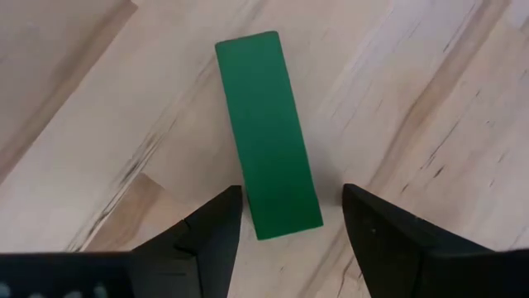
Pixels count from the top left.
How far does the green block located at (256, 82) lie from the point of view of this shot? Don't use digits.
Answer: ten centimetres
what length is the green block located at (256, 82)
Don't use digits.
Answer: eight centimetres
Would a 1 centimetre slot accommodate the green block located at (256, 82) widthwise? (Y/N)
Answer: N
